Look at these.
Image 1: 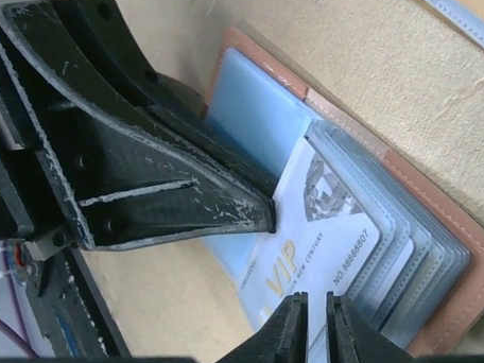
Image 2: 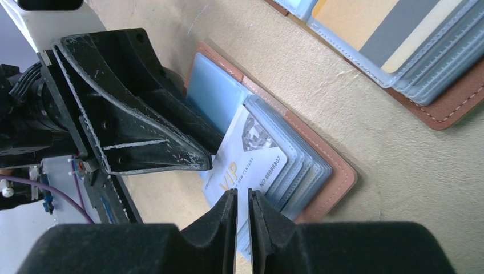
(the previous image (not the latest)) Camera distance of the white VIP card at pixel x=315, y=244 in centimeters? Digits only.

16.2

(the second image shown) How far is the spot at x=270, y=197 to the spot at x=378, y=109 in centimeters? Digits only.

7.6

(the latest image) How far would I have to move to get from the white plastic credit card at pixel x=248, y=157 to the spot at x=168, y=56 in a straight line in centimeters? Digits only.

15.3

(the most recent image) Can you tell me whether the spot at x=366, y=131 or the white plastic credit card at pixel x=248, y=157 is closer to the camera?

spot at x=366, y=131

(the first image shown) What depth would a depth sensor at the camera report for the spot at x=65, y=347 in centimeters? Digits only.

47.1

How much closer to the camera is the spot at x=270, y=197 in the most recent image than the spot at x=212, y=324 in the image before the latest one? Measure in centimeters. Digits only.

11.5

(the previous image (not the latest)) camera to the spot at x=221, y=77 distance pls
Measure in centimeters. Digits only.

21.8

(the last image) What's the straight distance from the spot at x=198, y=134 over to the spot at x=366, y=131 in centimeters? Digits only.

11.9

